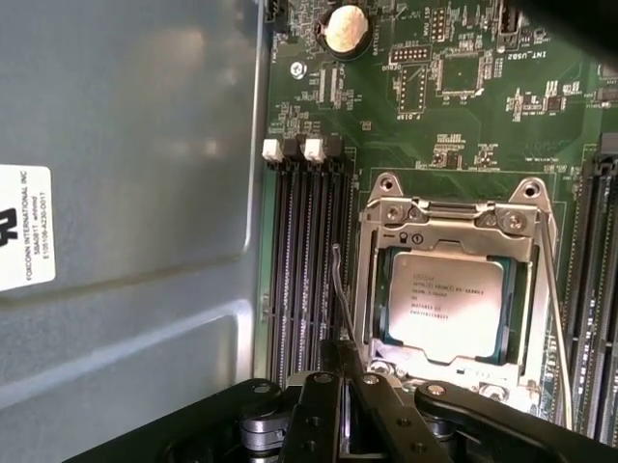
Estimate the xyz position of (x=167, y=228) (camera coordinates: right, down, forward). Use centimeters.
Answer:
(-5.2, -0.3, 13.8)

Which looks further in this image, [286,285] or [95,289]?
[286,285]

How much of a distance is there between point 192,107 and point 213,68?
0.022 meters

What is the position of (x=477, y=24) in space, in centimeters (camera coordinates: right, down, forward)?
(6.6, -8.3, 14.8)

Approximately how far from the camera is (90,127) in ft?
0.351

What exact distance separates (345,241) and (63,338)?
0.367 ft

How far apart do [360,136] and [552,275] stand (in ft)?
0.304

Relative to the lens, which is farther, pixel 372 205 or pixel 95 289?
pixel 372 205

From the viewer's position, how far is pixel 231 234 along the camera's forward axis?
0.571ft

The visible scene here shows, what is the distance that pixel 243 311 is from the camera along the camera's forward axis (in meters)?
0.191

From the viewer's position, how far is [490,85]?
14.8cm

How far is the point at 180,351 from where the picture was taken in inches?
6.10

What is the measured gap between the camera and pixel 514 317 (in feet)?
0.477

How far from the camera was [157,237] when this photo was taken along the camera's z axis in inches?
5.28

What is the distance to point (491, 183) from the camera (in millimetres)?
149

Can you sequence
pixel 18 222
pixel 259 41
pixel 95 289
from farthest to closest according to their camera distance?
1. pixel 259 41
2. pixel 95 289
3. pixel 18 222

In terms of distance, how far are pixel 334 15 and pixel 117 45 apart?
0.307 feet
